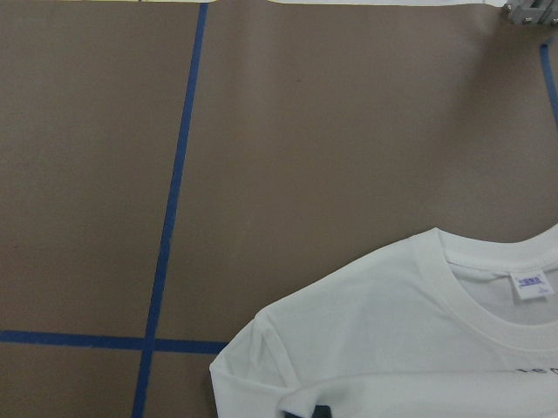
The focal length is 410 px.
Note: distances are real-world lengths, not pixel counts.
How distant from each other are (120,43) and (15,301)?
0.308 metres

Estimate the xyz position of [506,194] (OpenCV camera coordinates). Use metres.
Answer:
(0.221, -0.016, 0.393)

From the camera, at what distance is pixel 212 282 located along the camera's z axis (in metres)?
0.368

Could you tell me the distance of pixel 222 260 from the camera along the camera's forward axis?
1.229 feet

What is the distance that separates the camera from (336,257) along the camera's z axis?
1.223 feet

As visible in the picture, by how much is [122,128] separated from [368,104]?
10.45 inches

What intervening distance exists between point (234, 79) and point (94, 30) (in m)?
0.190

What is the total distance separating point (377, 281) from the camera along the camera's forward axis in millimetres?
361

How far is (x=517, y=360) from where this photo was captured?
331 millimetres

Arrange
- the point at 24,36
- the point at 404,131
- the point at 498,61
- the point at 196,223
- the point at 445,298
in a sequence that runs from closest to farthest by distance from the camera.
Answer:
the point at 445,298 → the point at 196,223 → the point at 404,131 → the point at 498,61 → the point at 24,36

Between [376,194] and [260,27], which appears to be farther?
[260,27]

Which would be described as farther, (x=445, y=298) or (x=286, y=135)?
(x=286, y=135)

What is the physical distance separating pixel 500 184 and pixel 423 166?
0.249 feet

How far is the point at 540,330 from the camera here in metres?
0.340

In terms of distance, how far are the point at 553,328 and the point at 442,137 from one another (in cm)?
20.3

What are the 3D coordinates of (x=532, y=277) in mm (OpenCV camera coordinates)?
(225, 59, 360)

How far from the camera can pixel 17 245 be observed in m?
0.387

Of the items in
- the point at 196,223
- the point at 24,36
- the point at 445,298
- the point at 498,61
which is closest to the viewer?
the point at 445,298

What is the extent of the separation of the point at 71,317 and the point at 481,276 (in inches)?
14.40

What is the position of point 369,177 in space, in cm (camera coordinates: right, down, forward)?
(8.9, -3.4, 40.3)

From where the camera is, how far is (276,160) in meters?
0.412

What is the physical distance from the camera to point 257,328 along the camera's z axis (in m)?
0.346
